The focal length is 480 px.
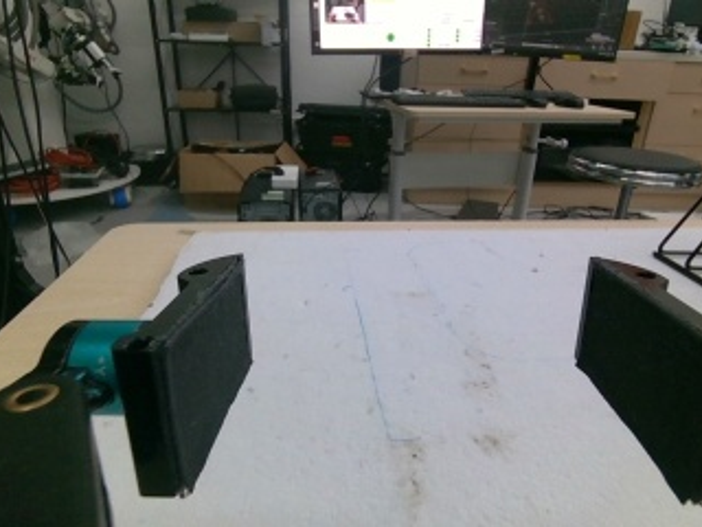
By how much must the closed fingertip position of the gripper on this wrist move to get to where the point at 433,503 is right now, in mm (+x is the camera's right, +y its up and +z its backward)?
(17, -82, -63)

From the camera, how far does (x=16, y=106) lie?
230.8 centimetres

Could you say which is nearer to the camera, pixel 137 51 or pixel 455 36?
pixel 455 36

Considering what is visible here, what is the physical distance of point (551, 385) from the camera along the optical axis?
238 millimetres

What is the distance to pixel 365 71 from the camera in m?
2.954

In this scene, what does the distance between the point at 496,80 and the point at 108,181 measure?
6.848 ft

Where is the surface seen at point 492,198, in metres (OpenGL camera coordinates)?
(0.800, 0.366, -2.660)

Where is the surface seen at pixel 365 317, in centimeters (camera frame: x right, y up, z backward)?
(0.9, -3.4, -29.9)

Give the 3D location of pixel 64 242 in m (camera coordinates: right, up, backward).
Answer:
(-1.233, 0.090, -2.088)

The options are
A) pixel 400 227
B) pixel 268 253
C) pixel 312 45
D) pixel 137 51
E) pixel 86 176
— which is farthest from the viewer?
pixel 137 51

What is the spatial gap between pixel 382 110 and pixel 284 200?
1.368m

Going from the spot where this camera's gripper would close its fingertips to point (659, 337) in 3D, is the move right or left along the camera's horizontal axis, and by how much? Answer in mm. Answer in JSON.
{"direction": "right", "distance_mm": 39}

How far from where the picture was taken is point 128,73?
2915mm

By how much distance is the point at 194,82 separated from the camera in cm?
305.0

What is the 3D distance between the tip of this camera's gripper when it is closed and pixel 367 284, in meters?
0.229

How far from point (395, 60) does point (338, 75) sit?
1.344 m

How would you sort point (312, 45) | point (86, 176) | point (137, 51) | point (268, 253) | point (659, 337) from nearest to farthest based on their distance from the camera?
point (659, 337), point (268, 253), point (312, 45), point (86, 176), point (137, 51)

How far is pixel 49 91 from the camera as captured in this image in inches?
101.15

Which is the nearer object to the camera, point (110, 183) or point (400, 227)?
point (400, 227)

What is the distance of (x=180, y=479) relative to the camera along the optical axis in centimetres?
7.4

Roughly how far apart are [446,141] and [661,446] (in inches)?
100.25

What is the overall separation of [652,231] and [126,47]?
3169mm

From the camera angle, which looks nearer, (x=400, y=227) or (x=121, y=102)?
(x=400, y=227)

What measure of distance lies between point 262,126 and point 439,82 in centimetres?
120.4

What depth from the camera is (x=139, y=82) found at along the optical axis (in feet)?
9.627

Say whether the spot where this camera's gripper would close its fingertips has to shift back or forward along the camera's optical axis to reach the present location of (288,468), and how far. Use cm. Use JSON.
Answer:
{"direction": "forward", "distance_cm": 7.8}

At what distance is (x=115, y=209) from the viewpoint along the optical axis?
2.522 m
